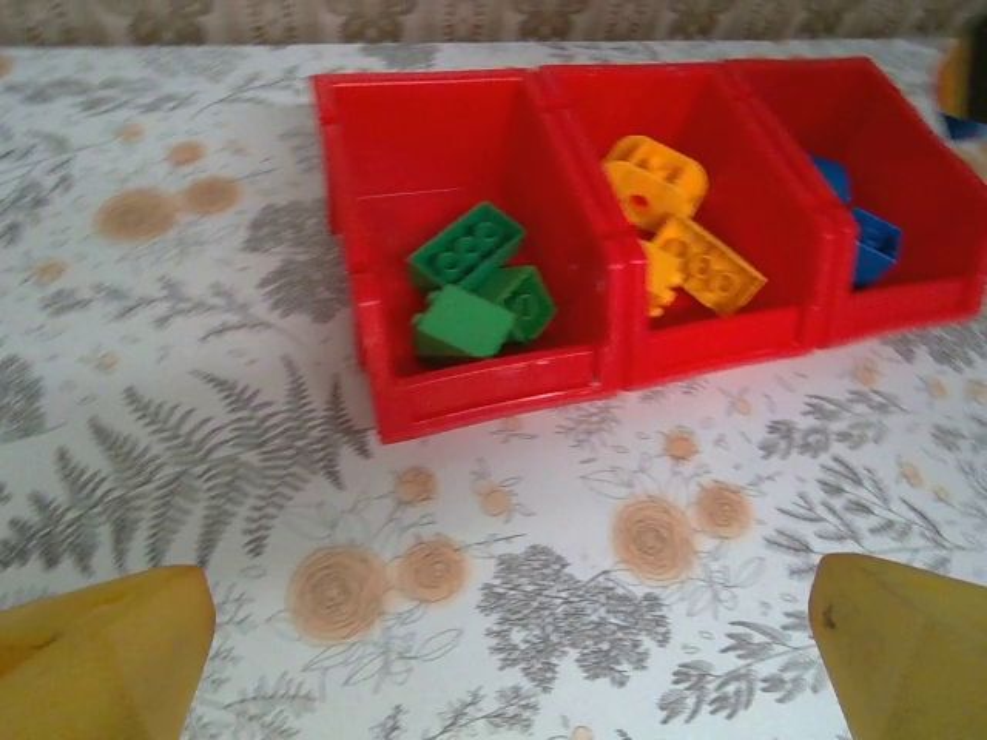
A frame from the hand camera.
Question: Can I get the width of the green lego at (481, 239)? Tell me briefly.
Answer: Around 36 mm, I'd say.

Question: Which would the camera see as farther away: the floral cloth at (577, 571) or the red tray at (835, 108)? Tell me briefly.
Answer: the red tray

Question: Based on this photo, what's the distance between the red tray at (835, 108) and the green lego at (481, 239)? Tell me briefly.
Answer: It's about 270 mm.

